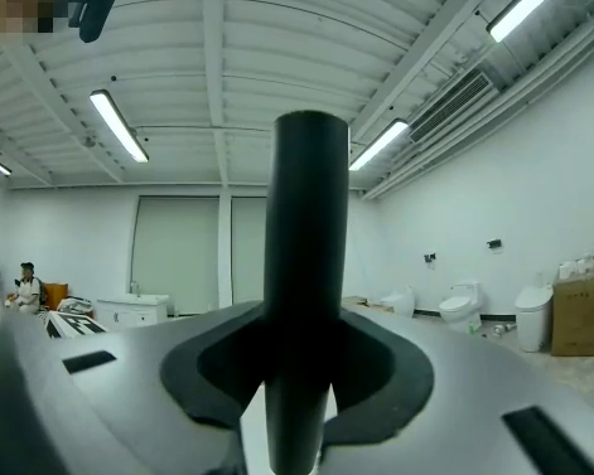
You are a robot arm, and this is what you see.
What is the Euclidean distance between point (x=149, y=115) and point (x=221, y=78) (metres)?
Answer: 1.11 m
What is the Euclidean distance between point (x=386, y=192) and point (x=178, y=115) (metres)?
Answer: 3.94 m
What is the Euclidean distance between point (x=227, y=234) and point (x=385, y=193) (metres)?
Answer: 3.31 m
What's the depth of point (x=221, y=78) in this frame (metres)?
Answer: 1.24 m
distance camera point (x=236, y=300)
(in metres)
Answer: 3.17 m
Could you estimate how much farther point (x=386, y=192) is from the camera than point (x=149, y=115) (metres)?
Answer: 2.18 m
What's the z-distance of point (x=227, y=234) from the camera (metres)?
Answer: 3.22 m
